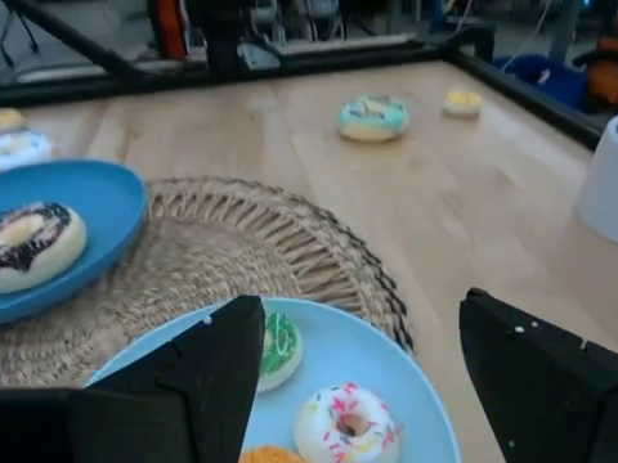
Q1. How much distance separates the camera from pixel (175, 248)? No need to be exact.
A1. roughly 33 cm

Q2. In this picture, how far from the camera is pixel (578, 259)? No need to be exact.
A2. roughly 30 cm

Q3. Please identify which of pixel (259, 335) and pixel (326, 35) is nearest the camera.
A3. pixel (259, 335)

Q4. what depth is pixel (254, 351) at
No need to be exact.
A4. roughly 9 cm

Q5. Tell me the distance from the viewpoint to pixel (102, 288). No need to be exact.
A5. roughly 30 cm

